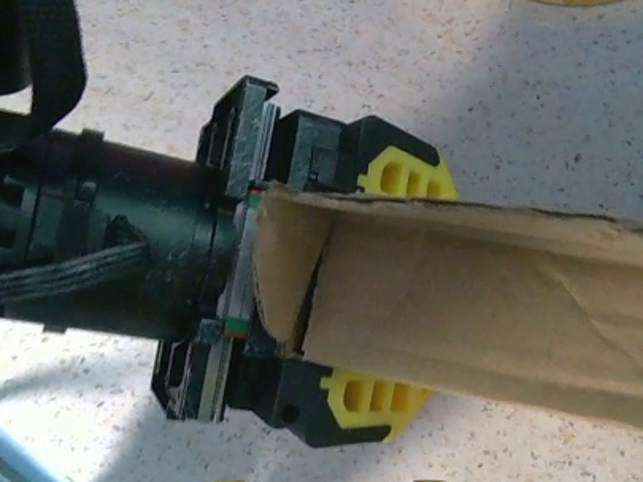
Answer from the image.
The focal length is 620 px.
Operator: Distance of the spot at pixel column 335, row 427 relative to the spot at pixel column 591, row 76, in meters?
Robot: That's roughly 0.259 m.
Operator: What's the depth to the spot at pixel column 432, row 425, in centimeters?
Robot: 31.3 cm or so.
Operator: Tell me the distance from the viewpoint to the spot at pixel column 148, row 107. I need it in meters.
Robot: The depth is 0.418 m.
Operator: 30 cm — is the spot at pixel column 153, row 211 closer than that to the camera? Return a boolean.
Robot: True
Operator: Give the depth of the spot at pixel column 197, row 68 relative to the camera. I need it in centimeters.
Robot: About 41.7 cm from the camera.
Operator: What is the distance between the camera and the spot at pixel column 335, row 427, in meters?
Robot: Roughly 0.187 m from the viewpoint.
